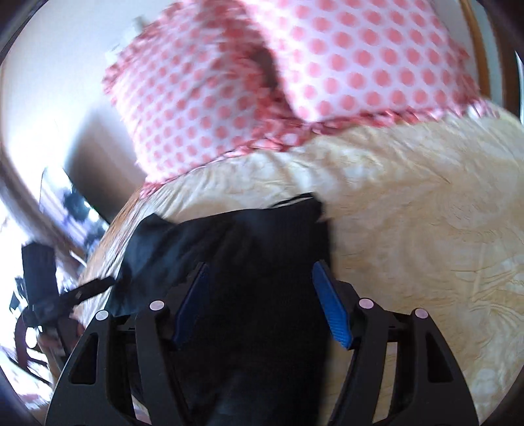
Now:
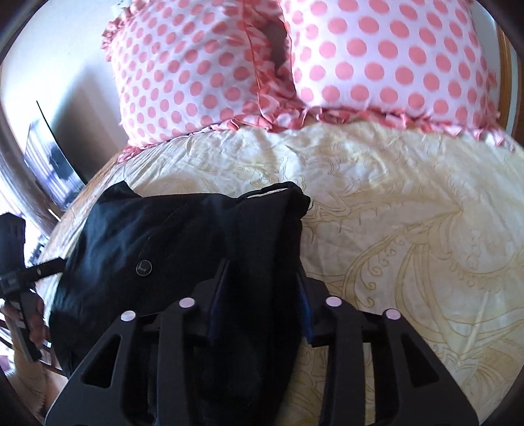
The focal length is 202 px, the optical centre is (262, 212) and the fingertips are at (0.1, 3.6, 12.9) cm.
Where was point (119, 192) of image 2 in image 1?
[156, 222]
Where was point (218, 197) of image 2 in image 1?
[251, 210]
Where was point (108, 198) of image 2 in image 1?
[147, 228]
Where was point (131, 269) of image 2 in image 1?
[182, 280]
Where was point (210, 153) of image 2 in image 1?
[231, 178]
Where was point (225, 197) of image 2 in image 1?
[257, 209]
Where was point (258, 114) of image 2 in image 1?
[265, 137]
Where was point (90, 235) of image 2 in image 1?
[134, 262]
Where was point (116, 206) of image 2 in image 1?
[159, 232]
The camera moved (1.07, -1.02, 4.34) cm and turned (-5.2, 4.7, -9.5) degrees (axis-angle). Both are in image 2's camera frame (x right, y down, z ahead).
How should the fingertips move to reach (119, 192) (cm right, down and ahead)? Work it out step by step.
In image 1: (156, 222)
Lens distortion: too large to triangulate
Estimated depth ≈ 24.4 cm
Right of the camera ≈ -21.1 cm
Down from the camera ≈ -2.9 cm
Offset = (right, down, depth) - fingertips = (-21.1, -2.9, 24.4) - (0.1, 3.6, 12.9) = (-21.2, -6.5, 11.5) cm
Would the fingertips close on that exact spot? no
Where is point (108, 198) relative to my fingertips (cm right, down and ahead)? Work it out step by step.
In image 1: (147, 228)
Lens distortion: too large to triangulate
Estimated depth ≈ 24.1 cm
Right of the camera ≈ -23.4 cm
Down from the camera ≈ -2.1 cm
Offset = (right, down, depth) - fingertips = (-23.4, -2.1, 24.1) - (0.1, 3.6, 12.9) = (-23.5, -5.7, 11.2) cm
Would the fingertips close on that exact spot? no
